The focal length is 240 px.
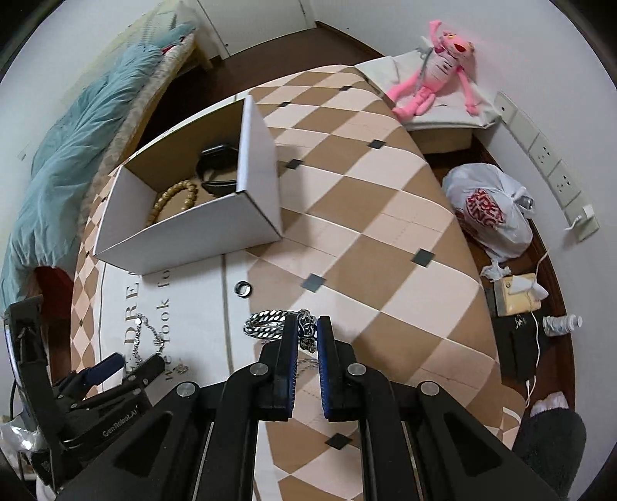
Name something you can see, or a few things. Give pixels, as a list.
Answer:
- thick chain (270, 326)

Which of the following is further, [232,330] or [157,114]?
[157,114]

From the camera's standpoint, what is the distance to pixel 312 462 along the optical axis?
128 mm

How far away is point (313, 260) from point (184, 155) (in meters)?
0.184

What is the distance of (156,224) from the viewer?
5.48 inches

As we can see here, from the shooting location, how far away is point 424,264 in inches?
6.14

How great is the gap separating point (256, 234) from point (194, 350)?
11.4 cm

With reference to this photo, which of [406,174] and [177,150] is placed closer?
[406,174]

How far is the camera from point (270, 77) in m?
1.106

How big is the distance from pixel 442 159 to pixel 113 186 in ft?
2.719

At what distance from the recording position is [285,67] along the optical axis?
112.2 centimetres

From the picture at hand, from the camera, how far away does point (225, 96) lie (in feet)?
3.765

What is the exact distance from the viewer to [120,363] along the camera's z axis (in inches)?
7.11

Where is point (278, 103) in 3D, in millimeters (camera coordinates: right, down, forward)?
(-37, -210, 263)

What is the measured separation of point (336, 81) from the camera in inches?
10.00

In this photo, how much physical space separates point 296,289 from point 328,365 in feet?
0.324

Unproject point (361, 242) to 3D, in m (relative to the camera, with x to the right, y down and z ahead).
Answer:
(0.041, -0.014, 0.173)

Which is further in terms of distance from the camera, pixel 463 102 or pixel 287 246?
pixel 463 102
